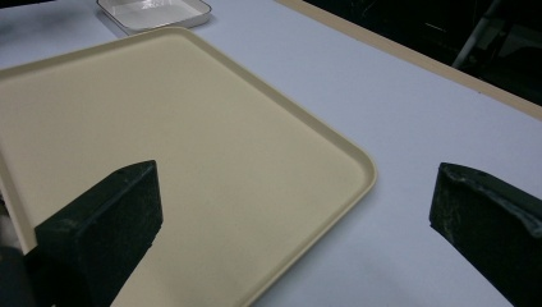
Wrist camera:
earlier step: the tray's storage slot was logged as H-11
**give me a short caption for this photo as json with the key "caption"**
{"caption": "gripper fingers over an empty tray on a table"}

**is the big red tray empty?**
it's empty, but it's beige, not red

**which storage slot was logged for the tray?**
the tray's storage slot was logged as H-11.

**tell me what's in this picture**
a large empty beige tray sits on a pale table with a smaller white dish behind it, and two dark gripper fingers poke in from the sides.

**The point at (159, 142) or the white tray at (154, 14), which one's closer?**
the point at (159, 142)

